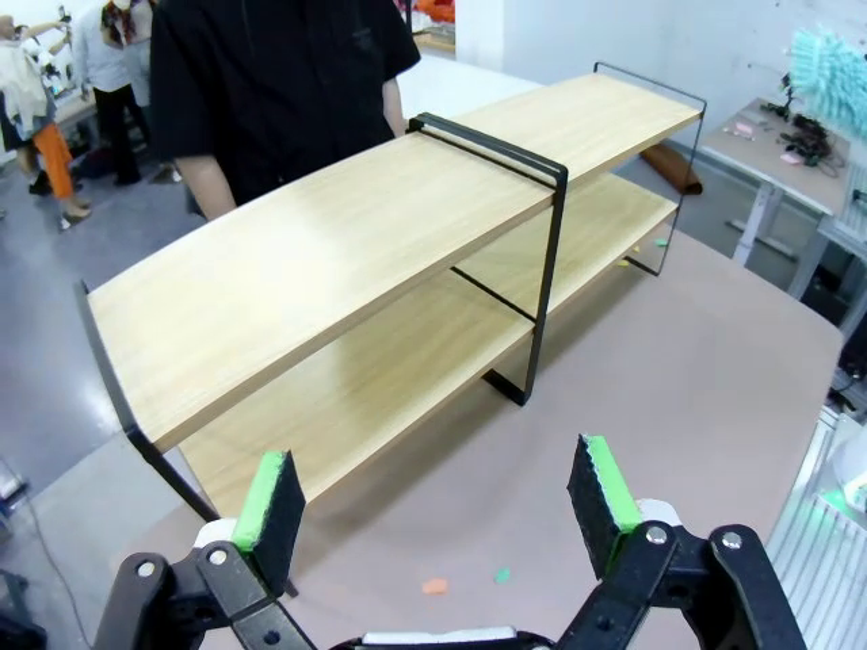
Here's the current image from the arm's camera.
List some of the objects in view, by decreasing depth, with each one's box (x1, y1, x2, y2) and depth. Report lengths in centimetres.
1. gray desk: [703, 99, 849, 265], 137.2 cm
2. gray desk: [788, 164, 867, 340], 131.8 cm
3. gray desk: [289, 233, 841, 647], 69.2 cm
4. orange paper piece: [423, 578, 448, 594], 51.2 cm

